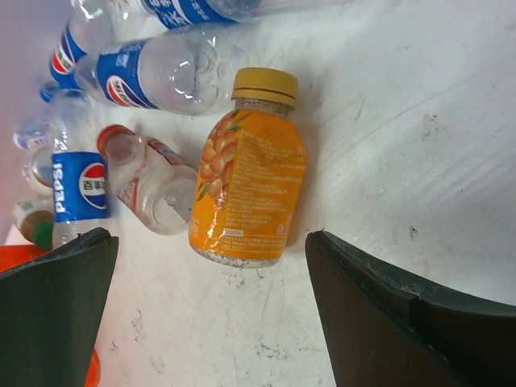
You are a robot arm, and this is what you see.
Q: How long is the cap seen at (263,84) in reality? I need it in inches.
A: 1.5 in
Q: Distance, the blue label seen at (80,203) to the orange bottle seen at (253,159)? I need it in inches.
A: 9.8 in
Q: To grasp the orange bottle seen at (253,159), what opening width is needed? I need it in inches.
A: 2.5 in
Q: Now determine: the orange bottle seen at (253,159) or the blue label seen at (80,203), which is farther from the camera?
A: The blue label
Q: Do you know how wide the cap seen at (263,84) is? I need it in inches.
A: 0.7 in
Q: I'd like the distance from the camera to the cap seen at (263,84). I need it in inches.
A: 8.0 in
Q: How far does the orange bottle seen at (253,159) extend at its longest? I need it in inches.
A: 4.6 in
